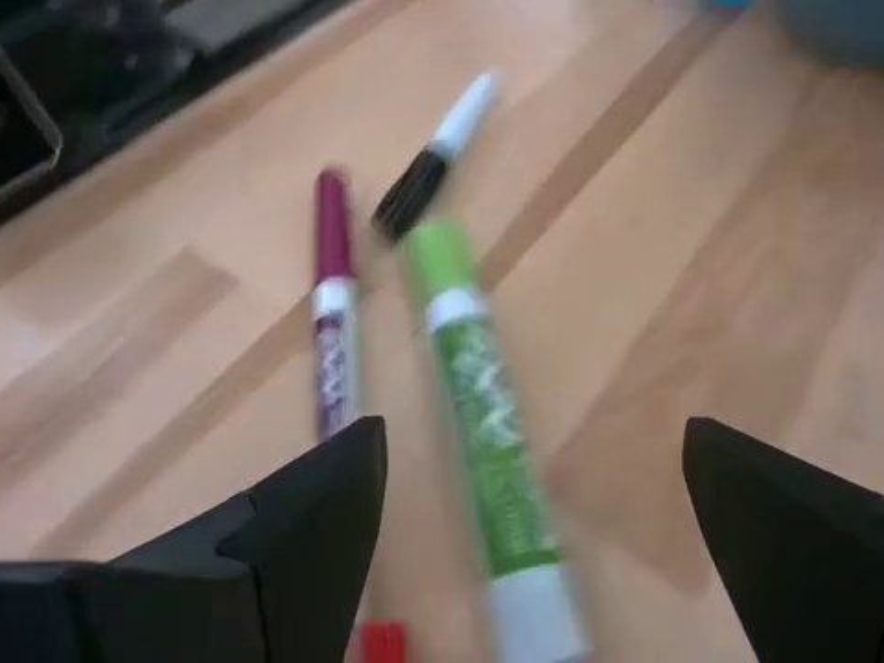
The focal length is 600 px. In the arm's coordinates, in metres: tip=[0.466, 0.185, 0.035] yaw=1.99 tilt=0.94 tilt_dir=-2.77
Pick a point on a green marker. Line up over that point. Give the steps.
Green marker: at (485, 439)
Spot straight below the gripper: (519, 485)
Error right in the image: about -0.007 m
Error up in the image: about 0.012 m
Image right, in the arm's axes = (cos(yaw), sin(yaw)) = (cos(1.99), sin(1.99)) = (-0.407, 0.913)
Image up, in the arm's axes = (-sin(yaw), cos(yaw)) = (-0.913, -0.407)
Move = error right * image right + error up * image up = -0.007 * (-0.407, 0.913) + 0.012 * (-0.913, -0.407) = (-0.008, -0.011) m
New position = tip + move = (0.466, 0.185) + (-0.008, -0.011) = (0.458, 0.174) m
Distance to move = sqrt((-0.008)^2 + (-0.011)^2) = 0.014 m
Lined up already (within 0.02 m)? 0.014 < 0.02, so yes
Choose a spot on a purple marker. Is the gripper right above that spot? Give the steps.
Purple marker: at (330, 308)
Spot straight below the gripper: (519, 485)
Error right in the image: about -0.050 m
Error up in the image: about 0.055 m
Image right, in the arm's axes = (cos(yaw), sin(yaw)) = (cos(1.99), sin(1.99)) = (-0.407, 0.913)
Image up, in the arm's axes = (-sin(yaw), cos(yaw)) = (-0.913, -0.407)
Move = error right * image right + error up * image up = -0.050 * (-0.407, 0.913) + 0.055 * (-0.913, -0.407) = (-0.030, -0.068) m
New position = tip + move = (0.466, 0.185) + (-0.030, -0.068) = (0.436, 0.117) m
Distance to move = sqrt((-0.030)^2 + (-0.068)^2) = 0.074 m
Lined up (within 0.02 m)? 0.074 >= 0.02, so no
